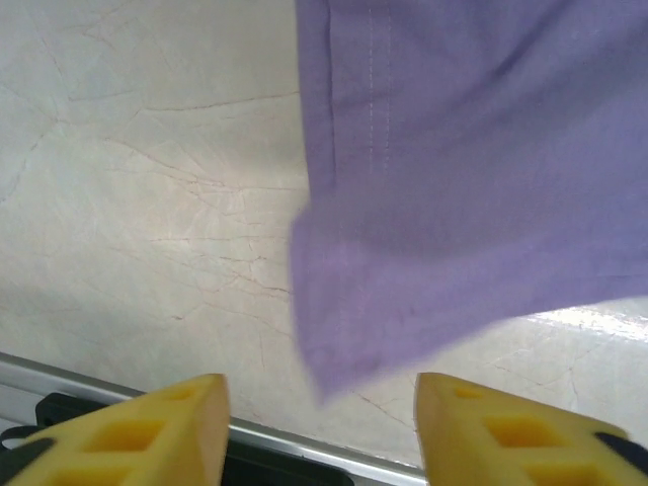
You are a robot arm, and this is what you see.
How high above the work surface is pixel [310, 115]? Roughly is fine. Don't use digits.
Zero inches
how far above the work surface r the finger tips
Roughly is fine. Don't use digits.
Four inches
